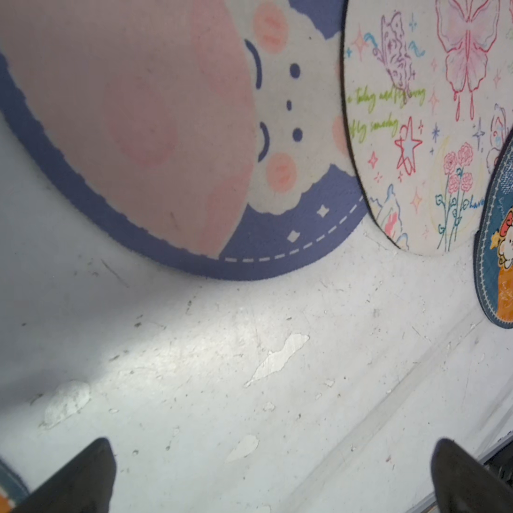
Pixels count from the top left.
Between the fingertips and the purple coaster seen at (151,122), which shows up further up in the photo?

In the photo, the purple coaster seen at (151,122) appears further up.

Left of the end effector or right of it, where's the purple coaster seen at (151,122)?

The purple coaster seen at (151,122) lies to the gripper's left.

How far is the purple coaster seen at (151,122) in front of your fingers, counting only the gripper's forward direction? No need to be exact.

The approach-axis offset between the TCP and the purple coaster seen at (151,122) is 6 centimeters.

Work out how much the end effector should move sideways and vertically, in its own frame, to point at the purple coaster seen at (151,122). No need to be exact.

To line the gripper up with the purple coaster seen at (151,122) in its own frame, it should move 4 centimeters to the left and 8 centimeters up.

